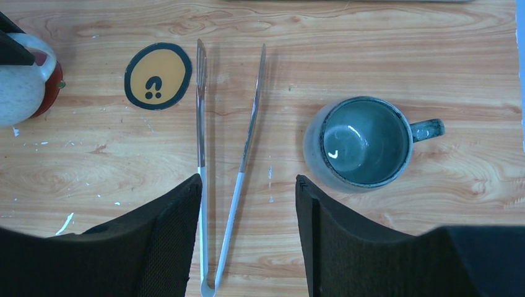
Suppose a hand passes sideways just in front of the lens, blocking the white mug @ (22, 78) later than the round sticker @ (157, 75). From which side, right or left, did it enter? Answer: right
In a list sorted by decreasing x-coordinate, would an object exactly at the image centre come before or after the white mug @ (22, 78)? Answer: before
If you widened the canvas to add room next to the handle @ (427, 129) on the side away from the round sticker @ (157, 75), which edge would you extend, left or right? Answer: right
